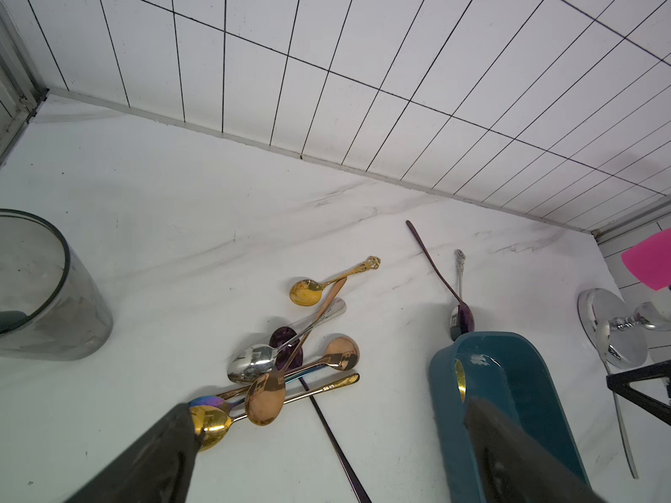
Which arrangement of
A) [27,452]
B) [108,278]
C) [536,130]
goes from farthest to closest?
[536,130]
[108,278]
[27,452]

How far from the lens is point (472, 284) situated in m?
0.501

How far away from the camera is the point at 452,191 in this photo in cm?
58.4

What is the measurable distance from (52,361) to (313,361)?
25.5 cm

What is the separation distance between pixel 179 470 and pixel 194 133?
0.427 metres

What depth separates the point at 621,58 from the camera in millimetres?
381

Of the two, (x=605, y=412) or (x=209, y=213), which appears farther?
(x=605, y=412)

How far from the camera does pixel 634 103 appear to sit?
440 millimetres

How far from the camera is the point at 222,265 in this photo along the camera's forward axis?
0.347 metres

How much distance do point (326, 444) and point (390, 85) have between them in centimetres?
42.6

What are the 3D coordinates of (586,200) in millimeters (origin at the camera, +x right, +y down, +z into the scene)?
(537, -104, 631)

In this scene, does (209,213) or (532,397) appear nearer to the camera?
(209,213)

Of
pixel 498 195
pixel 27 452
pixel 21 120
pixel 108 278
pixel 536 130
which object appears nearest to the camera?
pixel 27 452

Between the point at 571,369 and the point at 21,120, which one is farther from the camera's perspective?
the point at 571,369

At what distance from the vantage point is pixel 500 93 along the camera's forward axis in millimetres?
411

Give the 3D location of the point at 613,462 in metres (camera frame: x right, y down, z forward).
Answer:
(0.436, 0.312, 0.460)

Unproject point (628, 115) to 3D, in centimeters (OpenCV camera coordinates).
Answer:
(45.3, -19.9, 45.7)

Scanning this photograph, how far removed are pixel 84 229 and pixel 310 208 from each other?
277 mm

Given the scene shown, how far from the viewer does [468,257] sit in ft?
1.722

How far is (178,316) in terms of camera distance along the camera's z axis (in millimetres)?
306

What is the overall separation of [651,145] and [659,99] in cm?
11.1

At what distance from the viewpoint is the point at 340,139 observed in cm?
45.6

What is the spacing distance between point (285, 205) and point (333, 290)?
0.450 ft
